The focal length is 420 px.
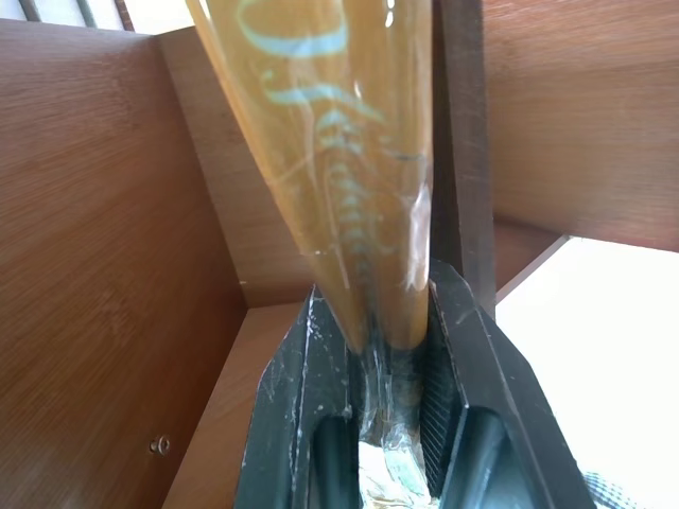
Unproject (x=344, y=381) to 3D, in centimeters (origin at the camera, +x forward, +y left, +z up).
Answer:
(6.1, -0.1, -1.8)

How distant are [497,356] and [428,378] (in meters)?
0.012

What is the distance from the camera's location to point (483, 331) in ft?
0.223

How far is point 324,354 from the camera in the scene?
0.065 meters

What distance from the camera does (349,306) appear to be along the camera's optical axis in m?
0.064

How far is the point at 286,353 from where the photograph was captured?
0.067 meters

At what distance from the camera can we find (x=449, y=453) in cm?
6.4

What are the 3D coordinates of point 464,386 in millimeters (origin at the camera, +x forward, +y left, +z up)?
(60, -18, -19)

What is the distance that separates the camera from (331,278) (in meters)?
0.062

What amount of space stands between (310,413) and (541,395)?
0.034 meters

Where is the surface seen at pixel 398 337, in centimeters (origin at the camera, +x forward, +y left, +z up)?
(6.7, -0.9, -1.3)

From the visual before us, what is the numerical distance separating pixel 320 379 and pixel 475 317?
0.028 meters

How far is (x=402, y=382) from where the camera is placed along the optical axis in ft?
0.238

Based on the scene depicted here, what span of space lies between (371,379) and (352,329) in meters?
0.012

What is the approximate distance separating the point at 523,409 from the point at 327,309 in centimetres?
3.4

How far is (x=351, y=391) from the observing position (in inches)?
2.43

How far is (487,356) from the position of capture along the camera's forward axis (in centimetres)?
6.4

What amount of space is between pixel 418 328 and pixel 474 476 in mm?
23
